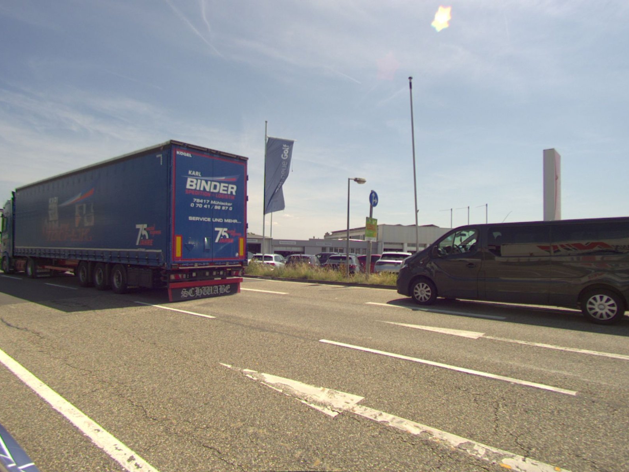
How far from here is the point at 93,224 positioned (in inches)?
493

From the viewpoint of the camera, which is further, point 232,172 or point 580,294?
point 232,172

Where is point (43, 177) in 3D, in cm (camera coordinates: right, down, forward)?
(-1082, -228, 1543)

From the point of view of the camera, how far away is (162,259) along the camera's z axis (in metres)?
9.81

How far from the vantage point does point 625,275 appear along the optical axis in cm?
699

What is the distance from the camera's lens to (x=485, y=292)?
8.68 m

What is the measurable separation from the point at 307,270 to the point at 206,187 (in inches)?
277

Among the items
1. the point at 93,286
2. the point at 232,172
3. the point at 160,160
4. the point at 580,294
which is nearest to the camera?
the point at 580,294

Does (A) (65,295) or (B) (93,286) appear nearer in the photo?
(A) (65,295)

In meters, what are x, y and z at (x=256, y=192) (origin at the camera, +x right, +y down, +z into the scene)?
(-1.69, -1.22, 11.28)

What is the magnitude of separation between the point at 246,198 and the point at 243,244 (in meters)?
1.26

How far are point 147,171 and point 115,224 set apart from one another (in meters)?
2.40

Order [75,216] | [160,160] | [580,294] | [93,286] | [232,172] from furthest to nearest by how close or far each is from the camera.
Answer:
[75,216]
[93,286]
[232,172]
[160,160]
[580,294]

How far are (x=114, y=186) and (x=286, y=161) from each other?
993cm

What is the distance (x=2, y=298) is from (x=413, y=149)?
43.8 ft

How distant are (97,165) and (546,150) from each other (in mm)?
13781

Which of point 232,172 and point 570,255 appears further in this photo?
point 232,172

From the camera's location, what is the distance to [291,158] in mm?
20271

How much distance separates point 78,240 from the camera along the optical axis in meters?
13.3

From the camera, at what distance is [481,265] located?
8.59 metres

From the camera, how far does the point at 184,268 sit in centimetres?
1036

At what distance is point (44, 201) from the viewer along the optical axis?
15570 mm

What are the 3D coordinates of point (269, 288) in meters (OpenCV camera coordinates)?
(-1.28, 1.46, 11.08)
